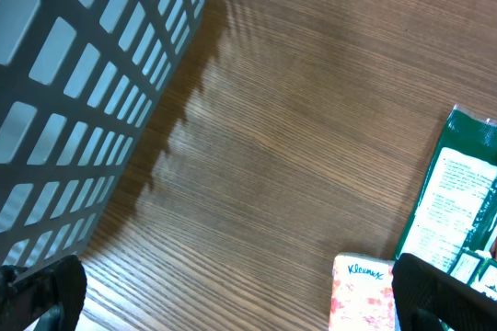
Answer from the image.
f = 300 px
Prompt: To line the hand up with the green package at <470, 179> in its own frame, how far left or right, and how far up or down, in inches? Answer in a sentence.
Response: To line the gripper up with the green package at <470, 179> in its own frame, it should move 8.5 inches to the right and 2.4 inches down.

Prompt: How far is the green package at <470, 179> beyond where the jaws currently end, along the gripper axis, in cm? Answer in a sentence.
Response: Along where the gripper points, the separation between its tips and the green package at <470, 179> is 17.5 centimeters.

